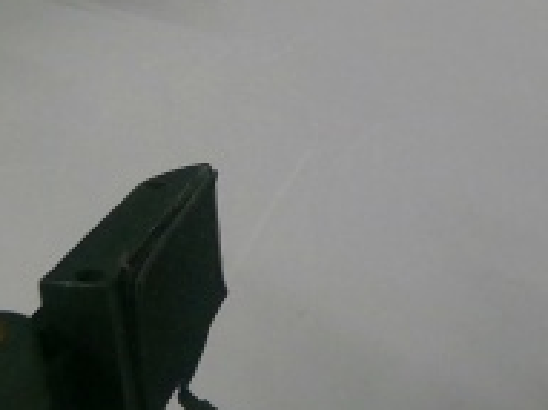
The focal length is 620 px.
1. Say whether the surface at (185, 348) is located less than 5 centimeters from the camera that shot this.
no
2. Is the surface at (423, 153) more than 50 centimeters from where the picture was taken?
no
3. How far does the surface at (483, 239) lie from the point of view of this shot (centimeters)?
about 18.5 centimeters
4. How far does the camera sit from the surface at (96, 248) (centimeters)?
about 8.0 centimeters
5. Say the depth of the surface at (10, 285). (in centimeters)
about 21.4 centimeters
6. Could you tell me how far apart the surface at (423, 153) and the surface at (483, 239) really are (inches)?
about 1.8 inches
